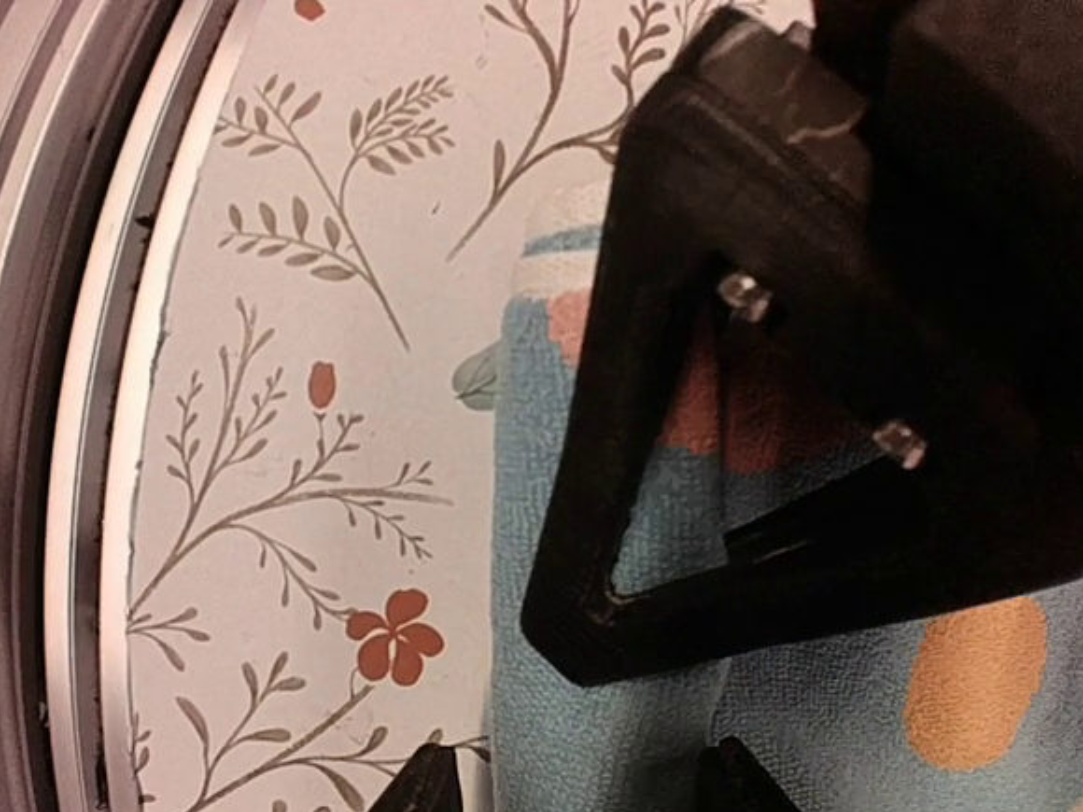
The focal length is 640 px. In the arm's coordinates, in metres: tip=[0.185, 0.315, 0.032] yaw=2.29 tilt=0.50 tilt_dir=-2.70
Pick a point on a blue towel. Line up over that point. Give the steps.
Blue towel: pixel (934, 745)
Going straight down, the gripper lands at: (579, 769)
Gap right in the picture ≈ 0.083 m
Gap up in the picture ≈ -0.016 m (measured parallel to the ground, though from here the point appears above the landing spot)
Picture right, in the arm's axes = (cos(yaw), sin(yaw)) = (cos(2.29), sin(2.29)) = (-0.659, 0.752)
Picture up, in the arm's axes = (-sin(yaw), cos(yaw)) = (-0.752, -0.659)
Move = gap right · picture right + gap up · picture up = 0.083 · (-0.659, 0.752) + (-0.016) · (-0.752, -0.659) = (-0.043, 0.073) m
Goal = tip + move = (0.185, 0.315) + (-0.043, 0.073) = (0.142, 0.388) m
Distance to move = √((-0.043)² + 0.073²) = 0.085 m
Lined up already (within 0.02 m)? 0.085 ≥ 0.02, so no
